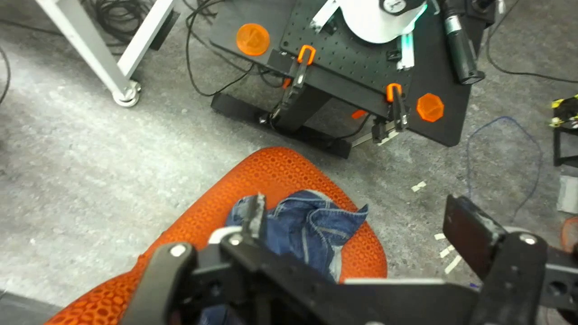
Checking: how far is the jacket at (298,229) from my camera right now? Reply in plain English.
=> The camera sees the jacket at (298,229) at a depth of 75 centimeters.
Is the black base table at (351,72) located more distant from the camera compared to the orange seat at (275,169)?
=> no
For this image, determine the depth of the spot at pixel (315,21). Reply in plain English.
=> The camera sees the spot at pixel (315,21) at a depth of 69 centimeters.
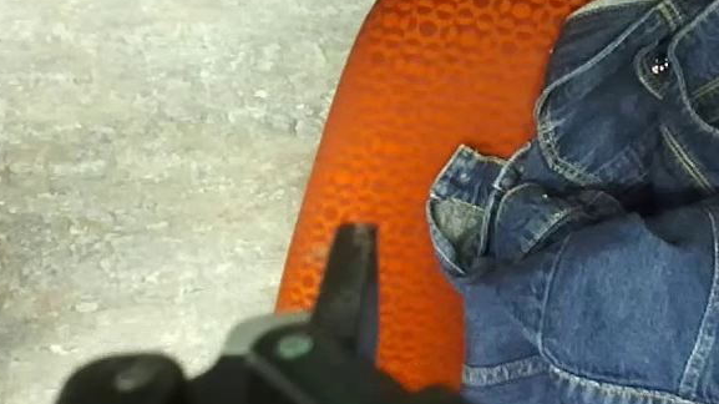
Checking: how far is the chair at (466,48) from my camera right now? Reply in plain English.
=> The camera sees the chair at (466,48) at a depth of 66 centimeters.
Is the seat at (389,171) located more distant from the camera compared to the spot at pixel (143,178)?
=> no
For this image, determine the depth of the spot at pixel (13,162). Reply in plain English.
=> The camera sees the spot at pixel (13,162) at a depth of 131 centimeters.
